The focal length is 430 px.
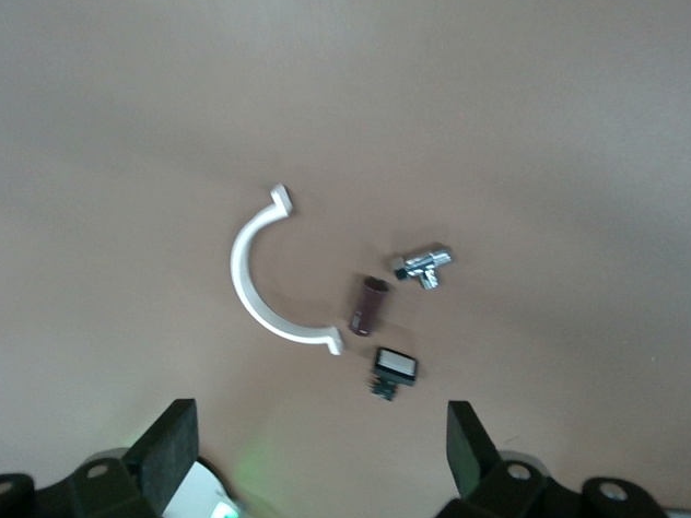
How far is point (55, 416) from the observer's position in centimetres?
65.0

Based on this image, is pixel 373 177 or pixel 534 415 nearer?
pixel 373 177

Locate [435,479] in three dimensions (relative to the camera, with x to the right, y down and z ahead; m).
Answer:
(0.121, 0.296, 0.561)

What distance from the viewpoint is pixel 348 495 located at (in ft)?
1.973

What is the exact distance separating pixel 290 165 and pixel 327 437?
1.190ft

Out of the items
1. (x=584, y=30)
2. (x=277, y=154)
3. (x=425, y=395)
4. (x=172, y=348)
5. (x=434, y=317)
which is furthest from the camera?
(x=172, y=348)

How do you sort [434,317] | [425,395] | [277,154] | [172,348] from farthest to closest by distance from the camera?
[172,348] → [425,395] → [434,317] → [277,154]

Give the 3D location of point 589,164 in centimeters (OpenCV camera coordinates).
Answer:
(22.6, -8.8, 38.9)

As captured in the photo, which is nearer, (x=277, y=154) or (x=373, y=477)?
(x=277, y=154)

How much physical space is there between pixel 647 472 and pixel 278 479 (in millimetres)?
480

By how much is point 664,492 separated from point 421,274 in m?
0.414

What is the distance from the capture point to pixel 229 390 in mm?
568

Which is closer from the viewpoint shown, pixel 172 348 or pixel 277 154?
pixel 277 154

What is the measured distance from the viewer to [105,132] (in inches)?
18.22

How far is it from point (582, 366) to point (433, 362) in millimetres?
163

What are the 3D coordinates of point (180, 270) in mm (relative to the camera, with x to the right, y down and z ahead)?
(-198, 14, 511)

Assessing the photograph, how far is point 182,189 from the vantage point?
471mm

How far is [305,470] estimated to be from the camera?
59.8cm

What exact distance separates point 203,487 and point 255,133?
505mm

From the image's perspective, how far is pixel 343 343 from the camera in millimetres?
507

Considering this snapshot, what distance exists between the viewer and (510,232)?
0.424m

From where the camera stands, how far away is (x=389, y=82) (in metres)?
0.393

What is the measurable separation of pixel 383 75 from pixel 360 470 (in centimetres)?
49.9
